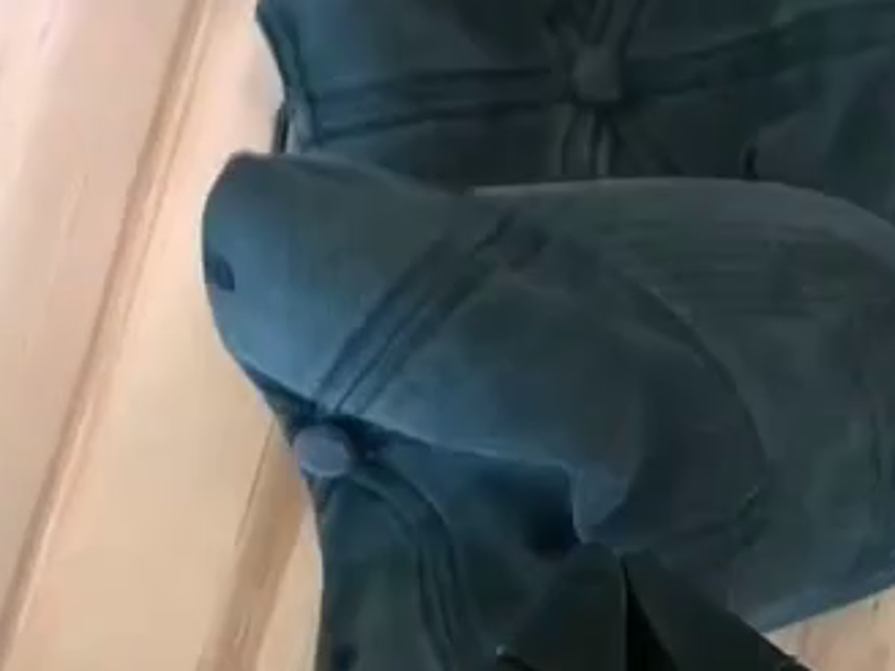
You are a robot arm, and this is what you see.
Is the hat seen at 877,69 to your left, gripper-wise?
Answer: No
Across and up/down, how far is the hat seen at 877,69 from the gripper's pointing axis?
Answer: 9.5 centimeters to the right; 6.8 centimeters up
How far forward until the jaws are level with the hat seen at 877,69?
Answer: About 20.7 centimeters
